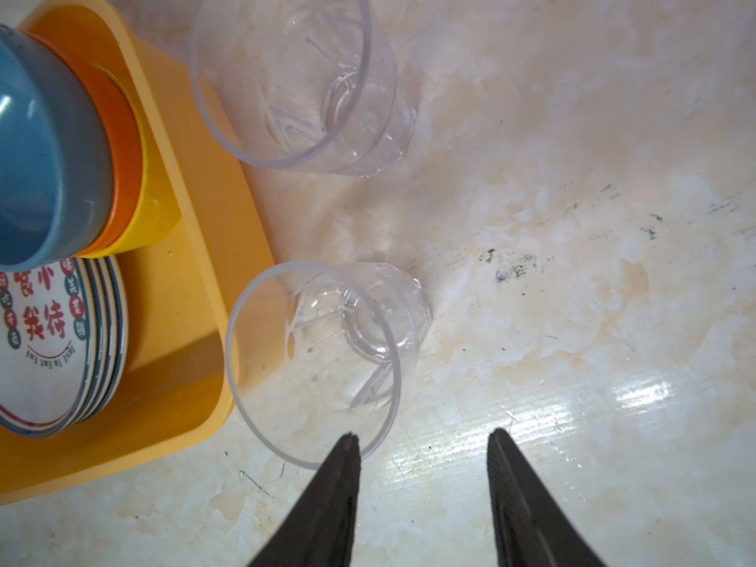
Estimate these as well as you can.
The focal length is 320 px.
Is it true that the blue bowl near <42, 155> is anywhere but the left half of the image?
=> no
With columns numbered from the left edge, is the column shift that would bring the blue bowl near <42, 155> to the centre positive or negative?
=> positive
